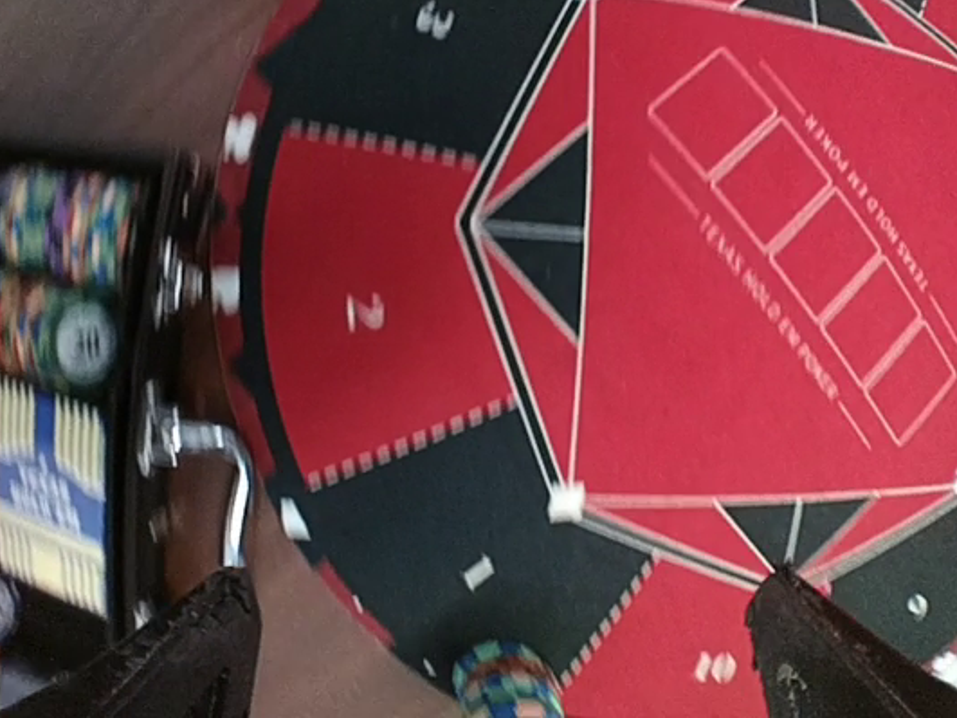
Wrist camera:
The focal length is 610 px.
1. How far left or right should I steer the arm to line up with the metal handle located at (170, 437)? No need to be exact. Tell me briefly.
Just about 12 cm to the left.
2. Looking down the gripper's axis, how far ahead of the tips is the metal handle located at (170, 437)? No need to be exact. Tell me briefly.
Looks like 9 cm.
